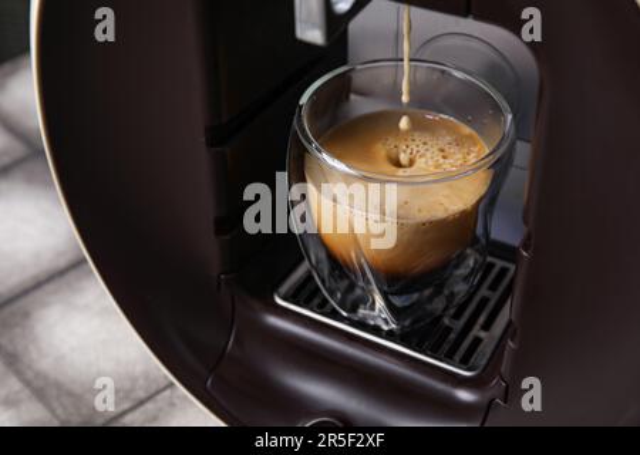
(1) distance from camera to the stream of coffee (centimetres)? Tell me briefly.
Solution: 50.8 centimetres from the camera.
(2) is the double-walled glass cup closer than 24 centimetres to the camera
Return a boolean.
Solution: False
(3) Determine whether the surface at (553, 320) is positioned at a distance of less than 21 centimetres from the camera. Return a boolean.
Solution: False
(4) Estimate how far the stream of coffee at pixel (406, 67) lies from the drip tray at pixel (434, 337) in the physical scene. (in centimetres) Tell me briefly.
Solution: Around 10.4 centimetres.
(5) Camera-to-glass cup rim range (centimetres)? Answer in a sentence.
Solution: It's roughly 49.7 centimetres from the lens.
